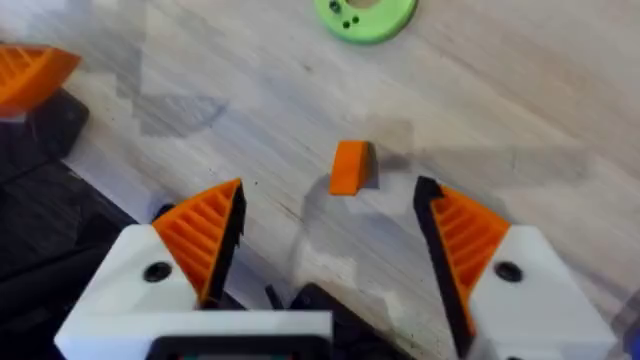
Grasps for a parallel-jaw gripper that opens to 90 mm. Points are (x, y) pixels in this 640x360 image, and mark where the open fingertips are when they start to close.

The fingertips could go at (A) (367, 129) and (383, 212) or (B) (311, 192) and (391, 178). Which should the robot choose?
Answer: B

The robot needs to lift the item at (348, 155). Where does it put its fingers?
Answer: [[322, 165], [375, 165]]

